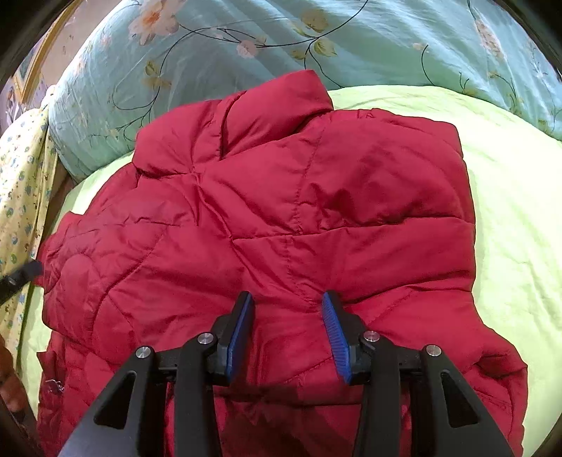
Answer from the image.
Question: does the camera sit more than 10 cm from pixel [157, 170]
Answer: Yes.

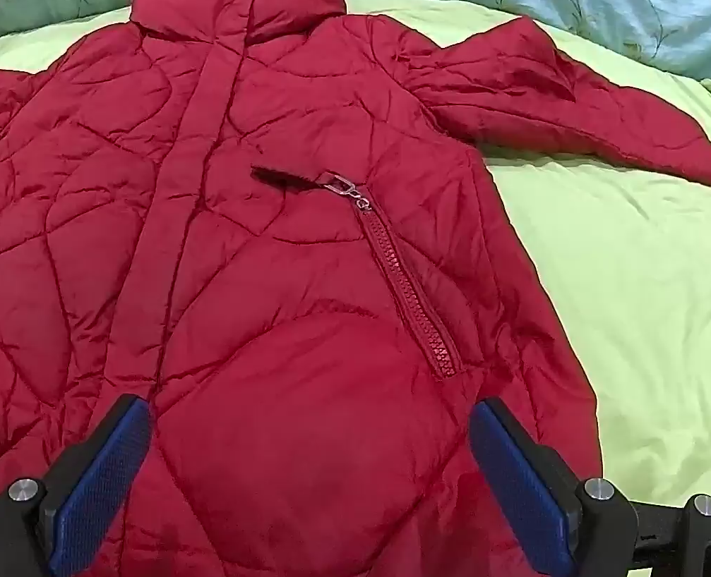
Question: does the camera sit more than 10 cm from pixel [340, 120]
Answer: Yes.

